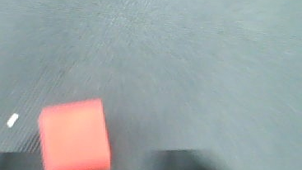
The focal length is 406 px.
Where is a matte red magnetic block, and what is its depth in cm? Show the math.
Location: (74, 140)
Opposite edges: (40, 146), (109, 135)
Size in the image = √((109 - 40)² + (146 - 135)²) = 70 px
Actual size ≈ 3.9 cm
Distance = focal length · actual size / size in the image = 406 · 3.9 / 70 = 22.6 cm
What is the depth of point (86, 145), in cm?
22.8
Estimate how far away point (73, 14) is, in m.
0.298
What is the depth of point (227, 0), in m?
0.305
